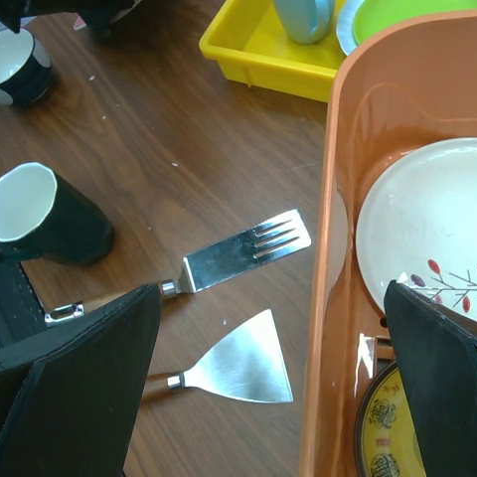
### Would the right arm have the shorter reach to the lime green plate near <377, 15>, if arms stood at the photo's left and right edges?
[A] no
[B] yes
B

### Which side of the image centre has room free of the lime green plate near <377, 15>, left or right?
[A] left
[B] right
A

